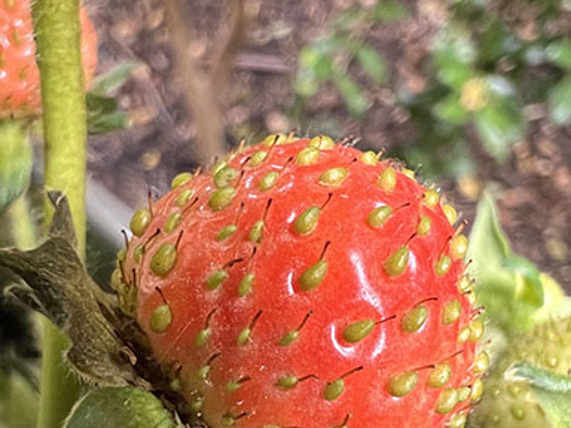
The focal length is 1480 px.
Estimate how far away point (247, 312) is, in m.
0.10
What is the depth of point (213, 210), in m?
0.10
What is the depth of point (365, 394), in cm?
10.2
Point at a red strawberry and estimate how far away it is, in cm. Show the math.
Position in the image: (311, 308)
Opposite edges: (162, 198), (463, 421)
Size in the image = sqrt((463 - 162)^2 + (421 - 198)^2) = 375 px
Actual size ≈ 2.6 cm
Distance = focal length * actual size / size in the image = 1480 * 2.6 / 375 = 10.3 cm
